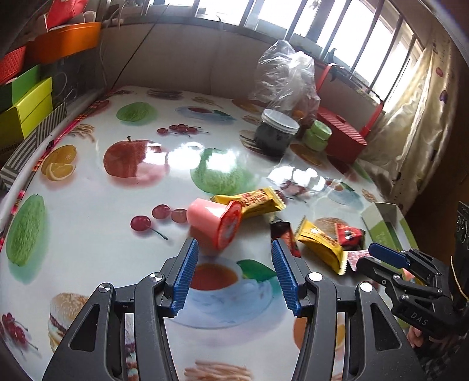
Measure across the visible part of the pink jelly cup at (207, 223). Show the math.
True span ~ 4.7 cm
Endpoints: (188, 222), (238, 225)
Apparent span = sqrt((238 - 188)**2 + (225 - 222)**2) = 50 px
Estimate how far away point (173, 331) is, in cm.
10.6
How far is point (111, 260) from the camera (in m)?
0.12
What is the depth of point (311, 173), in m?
0.31
